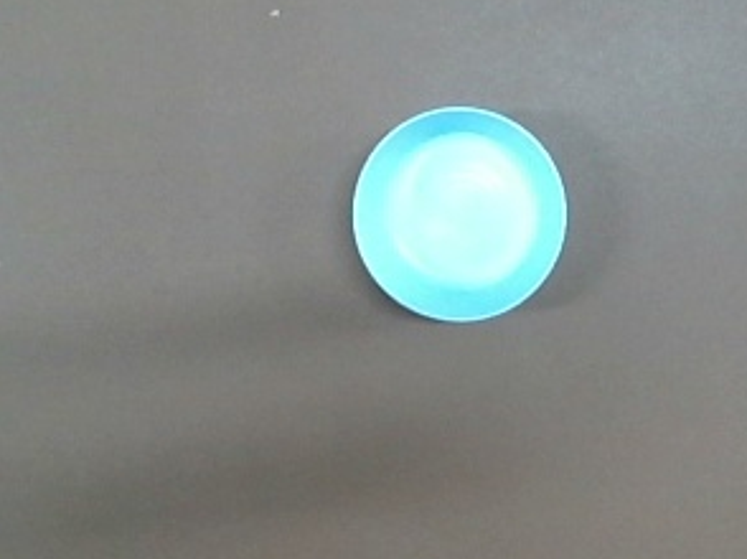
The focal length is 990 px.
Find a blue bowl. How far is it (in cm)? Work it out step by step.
Position in the image: (461, 194)
Edge pixels: (459, 107), (459, 321)
Apparent size = 321 - 107 = 214 px
Real size ≈ 12.3 cm
Distance = focal length · real size / apparent size = 990 · 12.3 / 214 = 56.9 cm
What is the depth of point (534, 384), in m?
0.611
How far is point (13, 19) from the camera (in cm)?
58.0
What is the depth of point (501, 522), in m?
0.624
